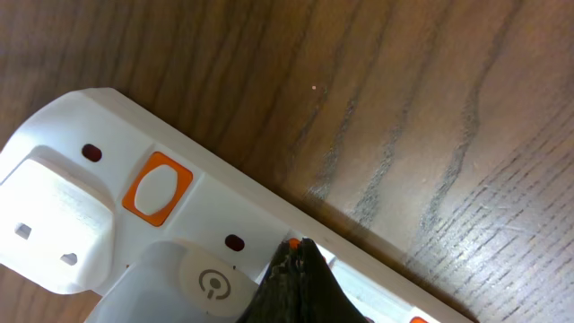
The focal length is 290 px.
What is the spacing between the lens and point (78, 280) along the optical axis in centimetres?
10.7

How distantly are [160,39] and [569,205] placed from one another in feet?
0.542

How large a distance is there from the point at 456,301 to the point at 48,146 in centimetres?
17.0

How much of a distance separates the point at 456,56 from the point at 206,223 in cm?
10.4

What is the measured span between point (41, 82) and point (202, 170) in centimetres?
8.1

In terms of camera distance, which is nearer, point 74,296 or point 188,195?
point 188,195

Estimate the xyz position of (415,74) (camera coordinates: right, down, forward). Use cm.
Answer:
(4.6, -3.0, 10.2)

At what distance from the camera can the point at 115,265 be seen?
0.108 m

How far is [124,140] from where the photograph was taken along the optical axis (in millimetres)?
98

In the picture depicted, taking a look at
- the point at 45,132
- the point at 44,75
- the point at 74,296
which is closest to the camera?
the point at 45,132

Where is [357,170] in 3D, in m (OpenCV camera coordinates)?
(0.029, 0.004, 0.115)

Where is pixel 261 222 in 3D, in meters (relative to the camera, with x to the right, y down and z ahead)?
(-0.008, 0.022, 0.103)

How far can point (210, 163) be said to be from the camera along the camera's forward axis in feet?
0.354

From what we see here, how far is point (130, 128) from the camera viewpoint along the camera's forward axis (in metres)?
0.100

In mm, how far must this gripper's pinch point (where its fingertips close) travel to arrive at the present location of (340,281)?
26

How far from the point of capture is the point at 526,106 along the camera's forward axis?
100 millimetres

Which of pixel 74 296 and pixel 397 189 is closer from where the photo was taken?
pixel 397 189

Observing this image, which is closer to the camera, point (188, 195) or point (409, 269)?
point (188, 195)

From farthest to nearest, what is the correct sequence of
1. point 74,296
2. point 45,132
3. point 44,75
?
point 74,296
point 44,75
point 45,132

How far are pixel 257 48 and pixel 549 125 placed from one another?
0.348 ft

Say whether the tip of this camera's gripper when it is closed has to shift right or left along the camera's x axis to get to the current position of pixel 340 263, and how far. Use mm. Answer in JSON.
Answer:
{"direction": "right", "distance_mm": 21}

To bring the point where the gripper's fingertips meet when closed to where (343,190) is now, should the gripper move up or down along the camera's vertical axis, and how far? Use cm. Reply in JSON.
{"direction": "up", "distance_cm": 2.3}

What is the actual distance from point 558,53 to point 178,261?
5.33 inches

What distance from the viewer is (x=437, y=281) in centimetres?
12.4

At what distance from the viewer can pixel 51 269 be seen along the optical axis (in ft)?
0.344

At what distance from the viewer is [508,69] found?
0.321 ft

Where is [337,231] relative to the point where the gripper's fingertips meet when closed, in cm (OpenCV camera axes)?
(2.3, -0.5, 2.7)
